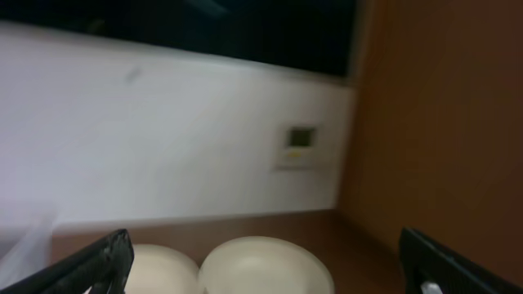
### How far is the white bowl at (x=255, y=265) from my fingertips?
Distance from the claw tips to the white bowl at (x=255, y=265) is estimated at 17.4 inches.

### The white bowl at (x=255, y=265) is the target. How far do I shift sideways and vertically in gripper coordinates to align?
The in-plane displacement from the gripper axis to the white bowl at (x=255, y=265) amounts to 0.4 inches to the left and 13.2 inches down.

